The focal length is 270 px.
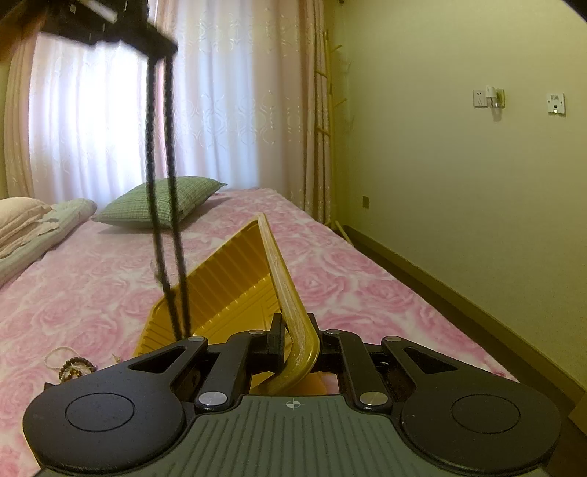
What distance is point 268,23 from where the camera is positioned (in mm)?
1492

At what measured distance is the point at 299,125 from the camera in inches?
72.29

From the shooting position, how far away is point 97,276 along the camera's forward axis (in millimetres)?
536

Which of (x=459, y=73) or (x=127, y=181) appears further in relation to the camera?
(x=127, y=181)

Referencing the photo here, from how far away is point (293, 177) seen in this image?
6.485ft

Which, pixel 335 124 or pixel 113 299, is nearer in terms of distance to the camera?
pixel 113 299

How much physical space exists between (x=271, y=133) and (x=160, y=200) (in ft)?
4.007

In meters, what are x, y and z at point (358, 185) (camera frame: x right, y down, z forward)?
(0.506, -0.522, 2.043)

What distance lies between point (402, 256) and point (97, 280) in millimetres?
1655

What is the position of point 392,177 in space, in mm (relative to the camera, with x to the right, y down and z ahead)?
(634, -485, 1640)

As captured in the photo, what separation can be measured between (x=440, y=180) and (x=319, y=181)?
38.91 inches

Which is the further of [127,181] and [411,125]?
[127,181]

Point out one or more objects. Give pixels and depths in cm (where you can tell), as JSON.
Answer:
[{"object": "pink rose bedspread", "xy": [73, 286], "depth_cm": 48.0}, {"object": "necklace", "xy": [168, 134]}, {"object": "yellow ridged tray", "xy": [228, 279], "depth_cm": 34.1}, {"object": "green pillow", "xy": [161, 202]}]

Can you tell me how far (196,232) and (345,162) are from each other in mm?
1627

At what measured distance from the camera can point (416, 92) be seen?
4.000ft

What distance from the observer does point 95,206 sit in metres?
1.222

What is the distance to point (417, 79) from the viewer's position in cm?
117.7

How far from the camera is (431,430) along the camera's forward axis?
4.3 centimetres
